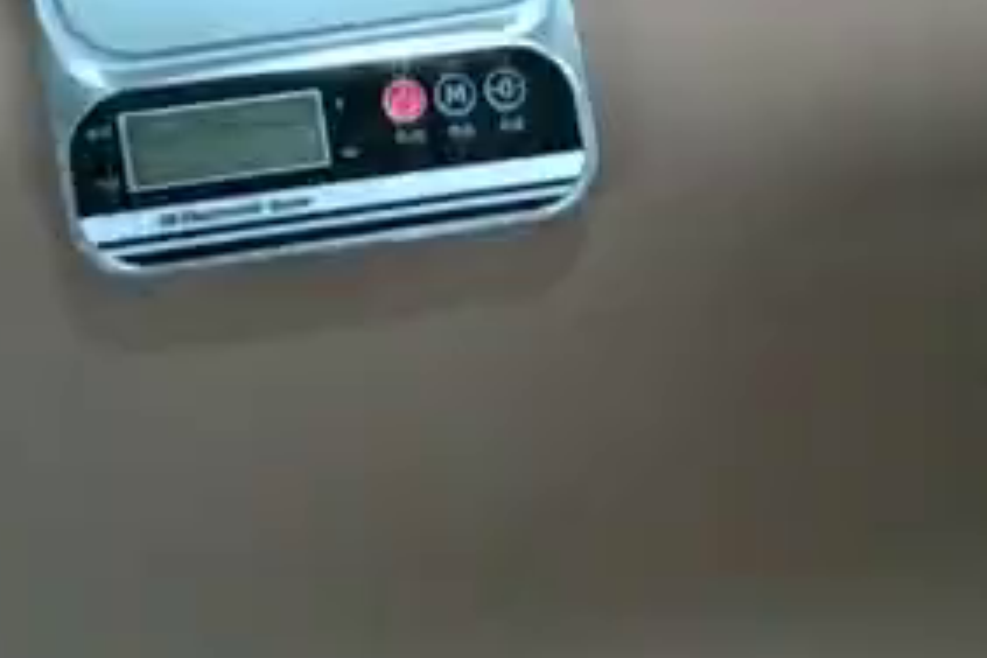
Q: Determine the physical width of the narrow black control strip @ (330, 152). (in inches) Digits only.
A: 1.3
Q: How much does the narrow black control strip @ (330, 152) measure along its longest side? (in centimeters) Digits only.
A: 13.9
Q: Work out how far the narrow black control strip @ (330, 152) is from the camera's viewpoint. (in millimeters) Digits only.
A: 378
